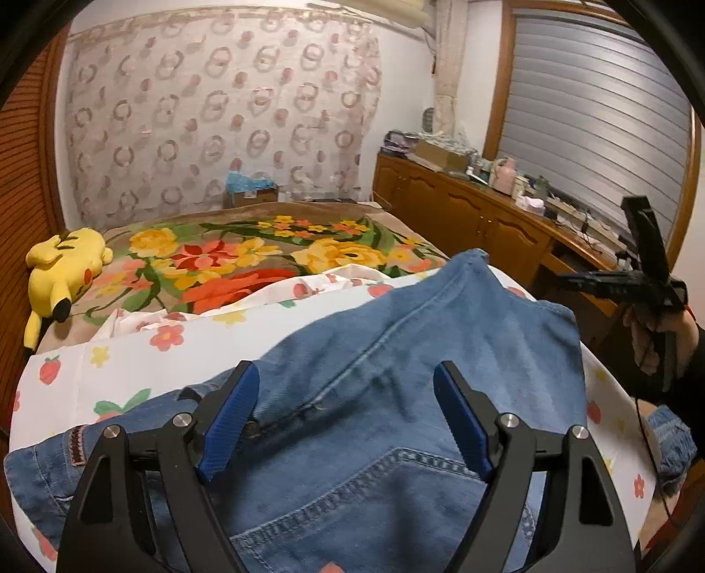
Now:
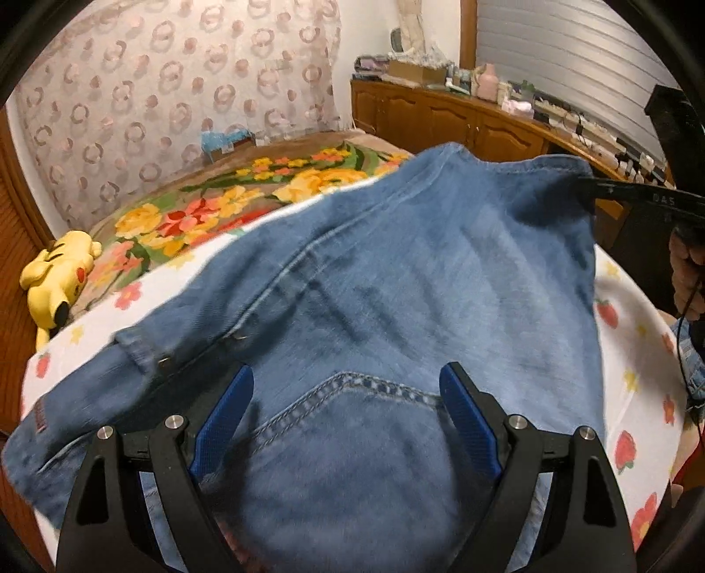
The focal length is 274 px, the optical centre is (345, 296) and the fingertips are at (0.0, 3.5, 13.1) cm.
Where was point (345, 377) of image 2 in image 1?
[401, 453]
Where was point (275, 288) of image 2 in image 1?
[354, 370]
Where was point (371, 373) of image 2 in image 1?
[421, 449]
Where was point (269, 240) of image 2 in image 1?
[346, 326]
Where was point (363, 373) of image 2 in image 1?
[415, 450]
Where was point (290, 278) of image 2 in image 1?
[368, 363]
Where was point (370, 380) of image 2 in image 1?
[421, 455]
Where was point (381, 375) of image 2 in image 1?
[430, 451]
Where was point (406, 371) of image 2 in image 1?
[450, 448]
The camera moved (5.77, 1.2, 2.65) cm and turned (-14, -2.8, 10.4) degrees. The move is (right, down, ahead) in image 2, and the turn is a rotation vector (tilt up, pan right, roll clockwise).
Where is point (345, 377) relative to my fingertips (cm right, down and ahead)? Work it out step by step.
Match in image 1: (401, 453)
Lens distortion: too large to triangulate
Estimated depth ≈ 13.8 cm
Right of the camera = (x - centre x) * depth / focal length = (345 - 345) * 13.8 / 274 = 0.0 cm
Down from the camera = (y - centre y) * depth / focal length = (377 - 296) * 13.8 / 274 = 4.1 cm
Offset = (right, down, depth) - fingertips = (0.0, 4.1, 13.8) - (0.0, 3.5, 13.1) = (0.0, 0.6, 0.7) cm
Would the fingertips close on that exact spot? maybe
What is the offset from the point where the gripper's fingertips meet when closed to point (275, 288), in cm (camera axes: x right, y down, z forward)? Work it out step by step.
Match in image 1: (354, 370)
Lens distortion: small
Without the rotation = (354, 370) rotated by (14, 2.8, -10.4) degrees = (374, 298)
Parallax in x = 374 - 275 = 99 px
Pixels from centre = 374 - 345 = 29 px
Depth = (focal length * move right - pixels from centre * move ahead) / parallax = (274 * 5.77 - 29 * 2.65) / 99 = (1580.98 - 76.85) / 99 = 1504.13 / 99 = 15.2 cm
Right of the camera = (x - centre x) * depth / focal length = (275 - 345) * 15.2 / 274 = -3.9 cm
Down from the camera = (y - centre y) * depth / focal length = (288 - 296) * 15.2 / 274 = -0.4 cm
Offset = (right, down, depth) - fingertips = (-3.9, -0.4, 15.2) - (0.0, 3.5, 13.1) = (-3.9, -3.9, 2.1) cm
Would the fingertips close on that exact spot? no
